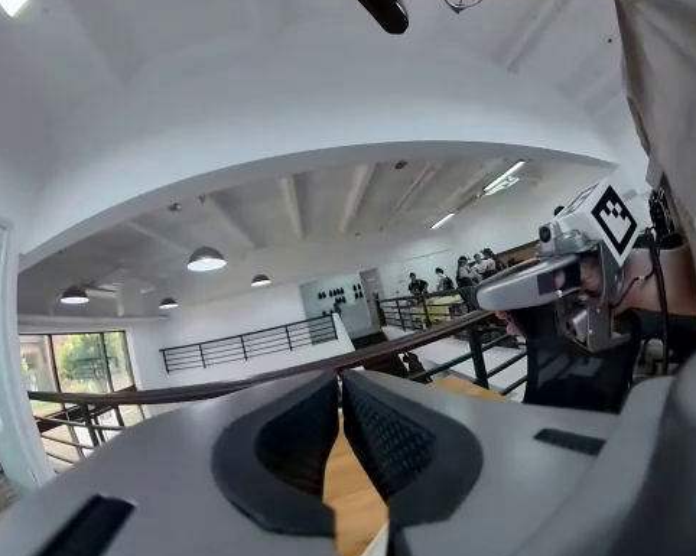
Find the depth of the point at <250, 163>. Answer in cm. Number only.
108.8
Please estimate how far the point at <539, 295> lies from the point at <459, 80>. Answer in cm. Number only.
221.9
Guess how far the point at <230, 107> is from the lens. Answer in cm. Number only.
107.5
I'd like to know which is nearer the camera: the point at <513, 325> or the point at <459, 80>.
point at <513, 325>
Depth estimate for the point at <327, 109>, please. Answer in cm. Number only.
117.0
